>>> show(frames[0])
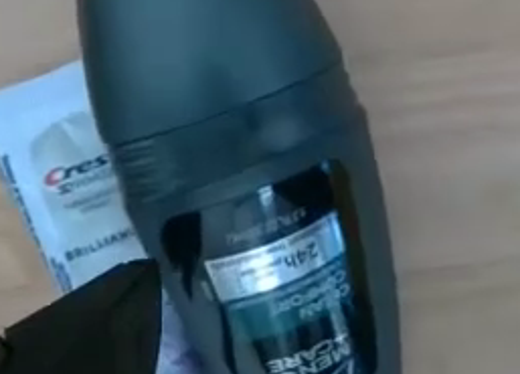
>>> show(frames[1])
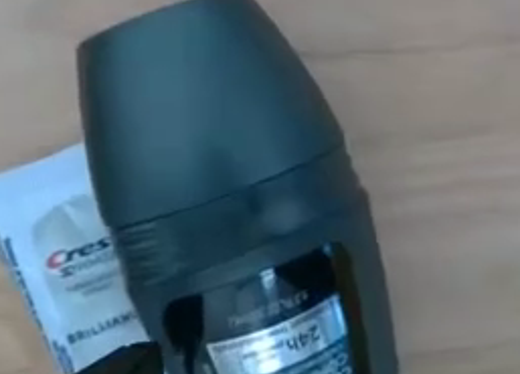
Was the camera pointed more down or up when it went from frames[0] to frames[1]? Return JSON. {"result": "up"}
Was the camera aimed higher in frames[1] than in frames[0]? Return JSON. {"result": "yes"}
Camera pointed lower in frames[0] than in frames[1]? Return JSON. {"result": "yes"}
